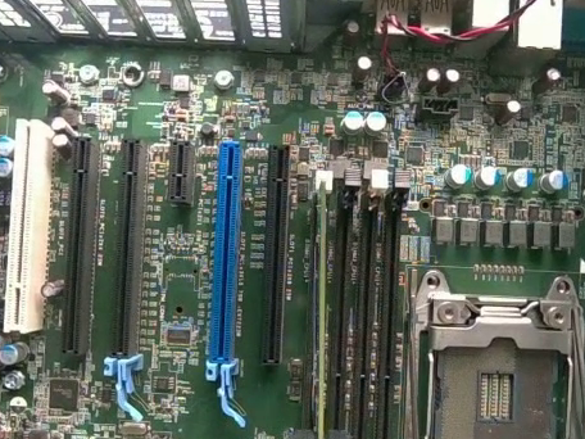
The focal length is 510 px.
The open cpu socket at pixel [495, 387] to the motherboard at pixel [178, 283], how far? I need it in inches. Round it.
roughly 6 inches
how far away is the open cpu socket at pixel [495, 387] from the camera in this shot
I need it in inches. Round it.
roughly 8 inches
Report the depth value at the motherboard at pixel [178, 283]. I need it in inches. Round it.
roughly 8 inches
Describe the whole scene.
A green computer circuit board fills most of the view, with several long vertical slots in white, black and blue. To the right are memory slots and a metal-framed processor socket at the lower right. Small capacitors and chips are scattered around, and a red wire runs near the top right.
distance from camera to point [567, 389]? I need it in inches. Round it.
roughly 8 inches
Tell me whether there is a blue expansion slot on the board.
Yes, there is a long blue slot on the board.
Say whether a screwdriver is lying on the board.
No, none is visible.
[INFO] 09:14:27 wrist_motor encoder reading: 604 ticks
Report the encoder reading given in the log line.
604 ticks
